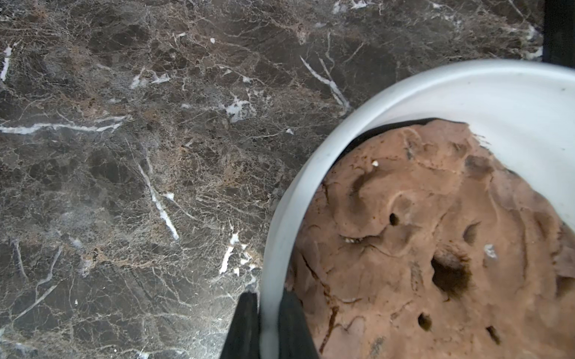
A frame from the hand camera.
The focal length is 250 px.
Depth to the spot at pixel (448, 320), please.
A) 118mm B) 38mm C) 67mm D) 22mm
A) 118mm

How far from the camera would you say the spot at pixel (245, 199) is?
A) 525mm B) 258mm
B) 258mm

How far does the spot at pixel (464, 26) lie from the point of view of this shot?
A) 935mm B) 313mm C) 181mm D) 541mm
B) 313mm

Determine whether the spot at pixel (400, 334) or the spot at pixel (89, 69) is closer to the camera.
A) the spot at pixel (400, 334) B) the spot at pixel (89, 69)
A) the spot at pixel (400, 334)

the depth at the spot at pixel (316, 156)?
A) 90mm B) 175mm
A) 90mm

